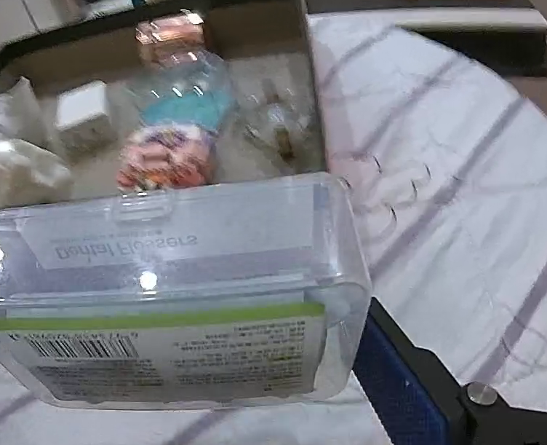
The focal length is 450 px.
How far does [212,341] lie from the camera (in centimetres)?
8.6

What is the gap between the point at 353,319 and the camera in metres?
0.087

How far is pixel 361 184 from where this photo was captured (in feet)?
0.768

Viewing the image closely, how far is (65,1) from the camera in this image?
124.0 cm

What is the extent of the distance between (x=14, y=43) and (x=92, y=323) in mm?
379

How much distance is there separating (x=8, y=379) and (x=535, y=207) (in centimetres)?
27.5

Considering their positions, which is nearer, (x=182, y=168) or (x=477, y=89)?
(x=182, y=168)

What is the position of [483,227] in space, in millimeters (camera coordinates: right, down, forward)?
(104, 5, 203)

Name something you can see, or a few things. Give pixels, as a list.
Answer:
- clear plastic floss box (167, 291)

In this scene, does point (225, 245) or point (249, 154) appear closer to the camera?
point (225, 245)

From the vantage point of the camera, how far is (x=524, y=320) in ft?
0.552

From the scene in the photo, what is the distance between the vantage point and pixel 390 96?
10.95 inches

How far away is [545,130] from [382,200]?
0.410 ft

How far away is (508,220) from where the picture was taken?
0.202 meters

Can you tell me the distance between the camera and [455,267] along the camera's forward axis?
192mm

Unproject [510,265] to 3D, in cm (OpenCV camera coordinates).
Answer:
(11.1, 2.2, 18.6)

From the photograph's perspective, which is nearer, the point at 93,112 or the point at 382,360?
the point at 382,360

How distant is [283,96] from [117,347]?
0.242 m
